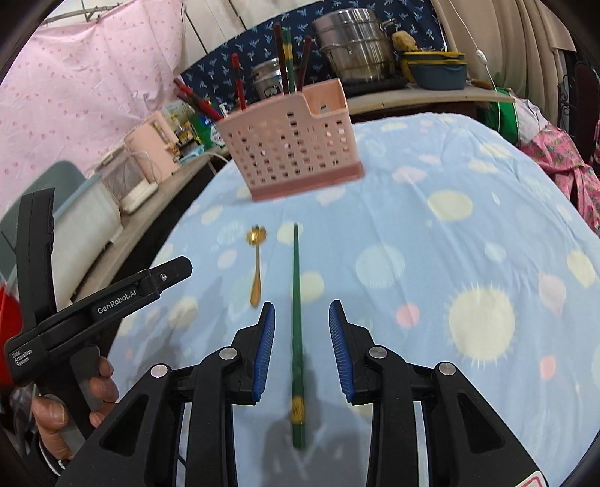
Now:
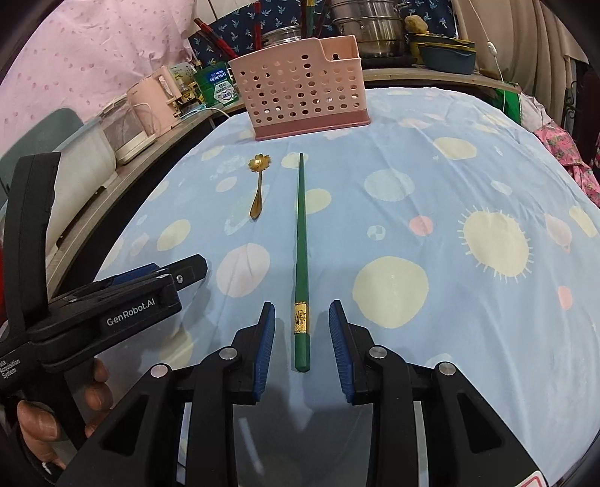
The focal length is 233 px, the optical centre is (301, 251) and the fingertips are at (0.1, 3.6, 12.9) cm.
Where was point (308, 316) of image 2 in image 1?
[304, 407]
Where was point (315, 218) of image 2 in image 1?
[310, 307]
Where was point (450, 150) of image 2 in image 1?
[445, 208]
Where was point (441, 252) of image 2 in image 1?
[424, 343]
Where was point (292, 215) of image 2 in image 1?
[288, 304]
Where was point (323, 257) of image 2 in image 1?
[317, 353]
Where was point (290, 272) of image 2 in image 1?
[288, 365]
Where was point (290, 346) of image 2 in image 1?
[290, 430]
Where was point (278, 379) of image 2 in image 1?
[279, 442]
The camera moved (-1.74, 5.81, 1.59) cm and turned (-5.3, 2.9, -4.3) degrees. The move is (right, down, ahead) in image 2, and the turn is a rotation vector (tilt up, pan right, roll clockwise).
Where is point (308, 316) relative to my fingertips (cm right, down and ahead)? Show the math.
Match in image 1: (304, 407)
Lens distortion: too large to triangulate
Depth: about 13.1 cm
Right of the camera = (x - centre x) * depth / focal length = (308 - 301) * 13.1 / 233 = 0.4 cm
Down from the camera = (y - centre y) * depth / focal length = (316 - 251) * 13.1 / 233 = 3.7 cm
Offset = (right, down, depth) - fingertips = (0.4, 3.7, 13.1) - (0.1, 3.6, 12.9) = (0.3, 0.1, 0.2) cm
Is that point where the fingertips would close? yes
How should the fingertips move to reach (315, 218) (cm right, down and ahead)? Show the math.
Match in image 1: (310, 307)
Lens distortion: small
Corrected for the turn = (310, 307) rotated by (5.3, -2.9, 4.3) degrees = (295, 285)
Shift in y = 285 - 218 = 67 px
Pixels from centre = 285 - 251 = 34 px
Depth = (focal length * move down - pixels from centre * move ahead) / shift = (233 * 5.81 - 34 * 1.59) / 67 = (1353.73 - 54.06) / 67 = 1299.67 / 67 = 19.4 cm
Right of the camera = (x - centre x) * depth / focal length = (315 - 301) * 19.4 / 233 = 1.2 cm
Down from the camera = (y - centre y) * depth / focal length = (218 - 251) * 19.4 / 233 = -2.7 cm
Offset = (right, down, depth) - fingertips = (1.2, -2.7, 19.4) - (0.1, 3.6, 12.9) = (1.1, -6.3, 6.5) cm
Is that point where the fingertips would close? no
